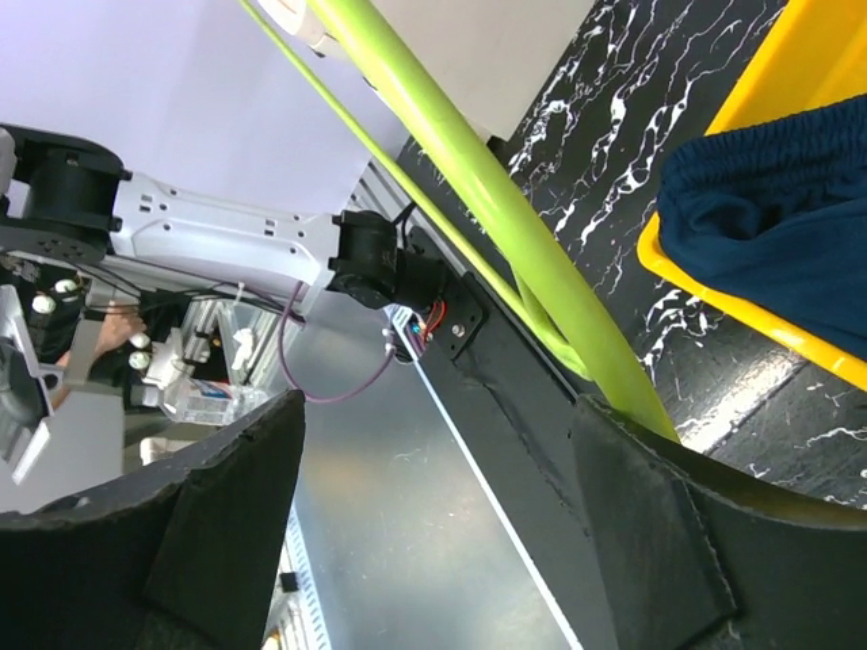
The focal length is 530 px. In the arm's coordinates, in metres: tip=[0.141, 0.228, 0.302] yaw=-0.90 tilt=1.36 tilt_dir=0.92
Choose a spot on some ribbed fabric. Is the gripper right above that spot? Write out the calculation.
Ribbed fabric: pixel (763, 203)
Spot straight below the gripper: (790, 470)
Gap right in the picture ≈ 0.038 m, after correcting for the viewing angle (in raw pixels, the point is left of the landing spot)
Gap up in the picture ≈ 0.149 m
Picture right, in the arm's axes = (cos(yaw), sin(yaw)) = (cos(-0.90), sin(-0.90)) = (0.622, -0.783)
Picture up, in the arm's axes = (-sin(yaw), cos(yaw)) = (0.783, 0.622)
Move = gap right * picture right + gap up * picture up = 0.038 * (0.622, -0.783) + 0.149 * (0.783, 0.622) = (0.140, 0.063) m
New position = tip + move = (0.141, 0.228) + (0.140, 0.063) = (0.281, 0.291) m
Distance to move = sqrt(0.140^2 + 0.063^2) = 0.154 m
Lined up (within 0.02 m)? 0.154 >= 0.02, so no
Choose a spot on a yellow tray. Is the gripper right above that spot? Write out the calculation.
Yellow tray: pixel (808, 67)
Spot straight below the gripper: (790, 470)
Gap right in the picture ≈ 0.077 m
Gap up in the picture ≈ 0.242 m
Picture right, in the arm's axes = (cos(yaw), sin(yaw)) = (cos(-0.90), sin(-0.90)) = (0.622, -0.783)
Picture up, in the arm's axes = (-sin(yaw), cos(yaw)) = (0.783, 0.622)
Move = gap right * picture right + gap up * picture up = 0.077 * (0.622, -0.783) + 0.242 * (0.783, 0.622) = (0.237, 0.090) m
New position = tip + move = (0.141, 0.228) + (0.237, 0.090) = (0.378, 0.318) m
Distance to move = sqrt(0.237^2 + 0.090^2) = 0.254 m
Lined up (within 0.02 m)? 0.254 >= 0.02, so no
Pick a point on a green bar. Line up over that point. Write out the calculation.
Green bar: pixel (377, 50)
Spot straight below the gripper: (790, 470)
Gap right in the picture ≈ 0.037 m, after correcting for the viewing angle (in raw pixels, the point is left of the landing spot)
Gap up in the picture ≈ 0.065 m
Picture right, in the arm's axes = (cos(yaw), sin(yaw)) = (cos(-0.90), sin(-0.90)) = (0.622, -0.783)
Picture up, in the arm's axes = (-sin(yaw), cos(yaw)) = (0.783, 0.622)
Move = gap right * picture right + gap up * picture up = 0.037 * (0.622, -0.783) + 0.065 * (0.783, 0.622) = (0.074, 0.011) m
New position = tip + move = (0.141, 0.228) + (0.074, 0.011) = (0.215, 0.239) m
Distance to move = sqrt(0.074^2 + 0.011^2) = 0.075 m
Lined up already (within 0.02 m)? 0.075 >= 0.02, so no
